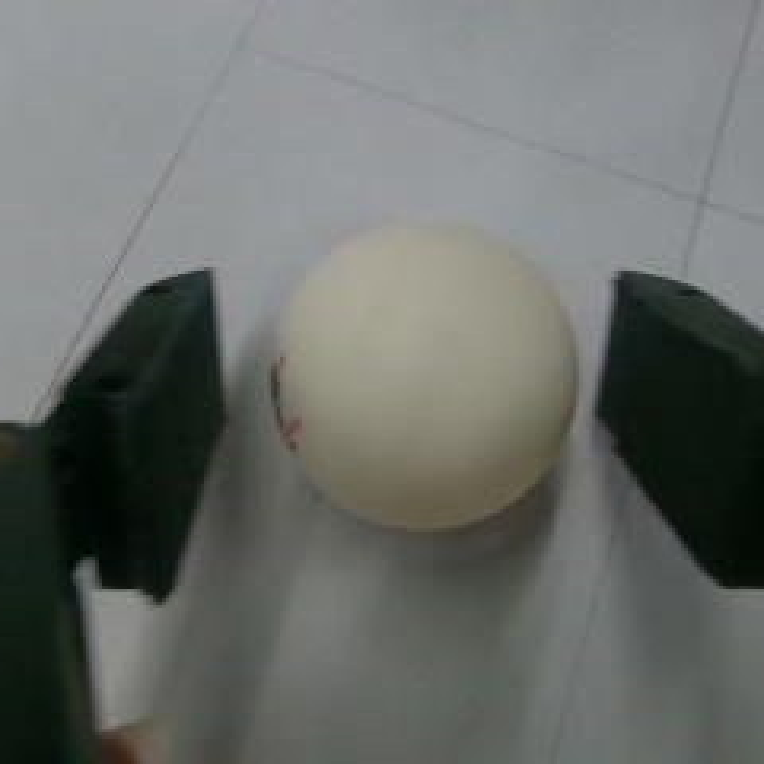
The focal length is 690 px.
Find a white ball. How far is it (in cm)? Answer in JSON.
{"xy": [421, 374], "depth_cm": 7.6}
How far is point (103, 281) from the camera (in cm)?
11.8
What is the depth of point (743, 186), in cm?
12.7
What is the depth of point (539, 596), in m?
0.104
